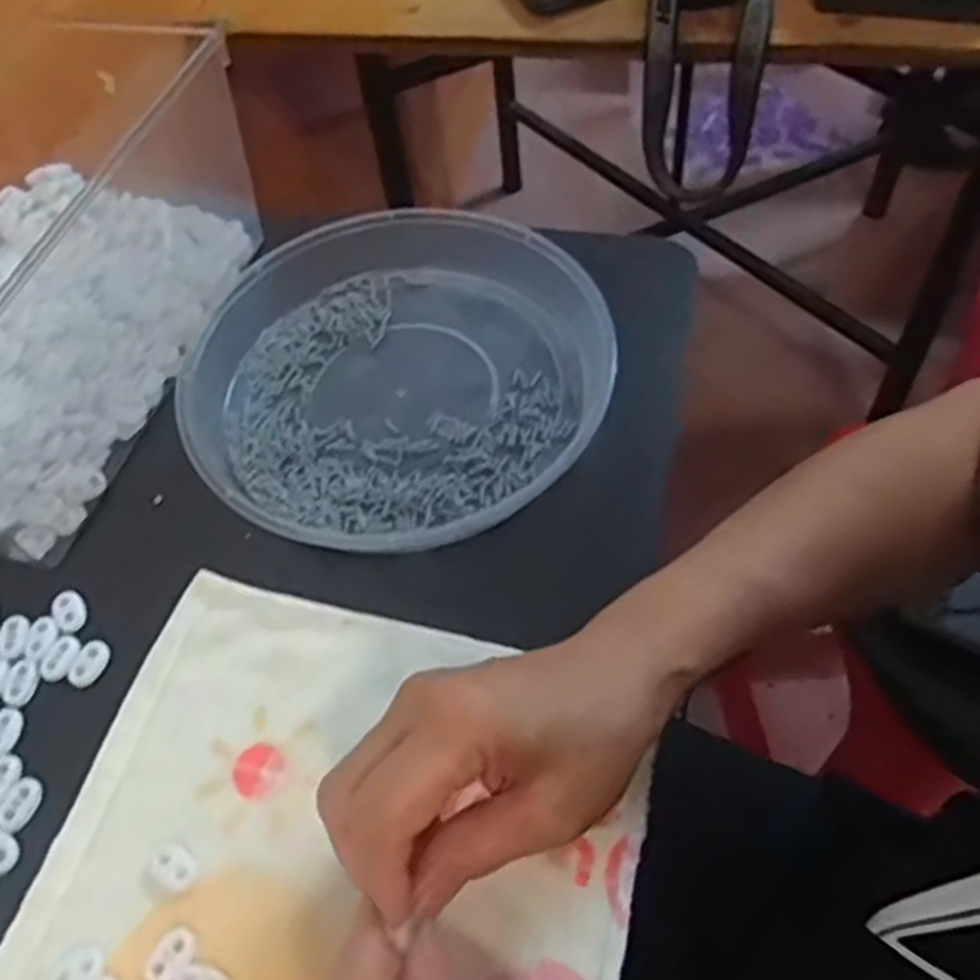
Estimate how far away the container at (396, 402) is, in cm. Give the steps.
Edges: (177, 382), (615, 382)
Physical span ~ 24.5 cm
Apparent span = 615 - 177 = 438 px
Focal length ~ 880 px
Distance = focal length * physical span / apparent span = 880 * 24.5 / 438 = 49.2 cm
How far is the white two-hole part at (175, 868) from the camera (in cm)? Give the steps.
Edges: (158, 852), (190, 885)
Physical span ~ 1.9 cm
Apparent span = sqrt((190 - 158)**2 + (885 - 852)**2) = 46 px
Distance = focal length * physical span / apparent span = 880 * 1.9 / 46 = 36.3 cm
